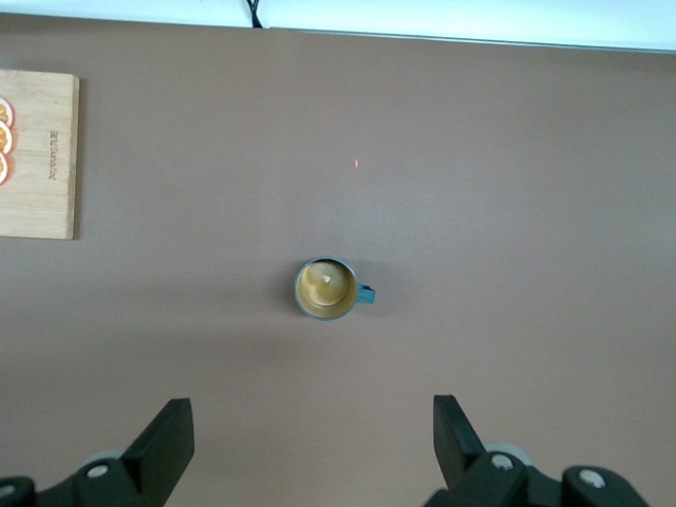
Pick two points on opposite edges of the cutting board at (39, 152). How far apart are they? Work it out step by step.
Physical size ≈ 23.7 cm
Opposite edges: (39, 72), (39, 237)
Size in the image = 237 - 72 = 165 px
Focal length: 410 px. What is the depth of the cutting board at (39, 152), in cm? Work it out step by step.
Depth = focal length × physical size / size in the image = 410 × 23.7 / 165 = 58.9 cm
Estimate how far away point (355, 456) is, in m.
0.62
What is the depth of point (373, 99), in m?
0.61
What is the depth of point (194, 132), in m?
0.61
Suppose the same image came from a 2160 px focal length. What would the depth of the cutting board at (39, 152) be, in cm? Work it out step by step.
Depth = focal length × physical size / size in the image = 2160 × 23.7 / 165 = 310.3 cm
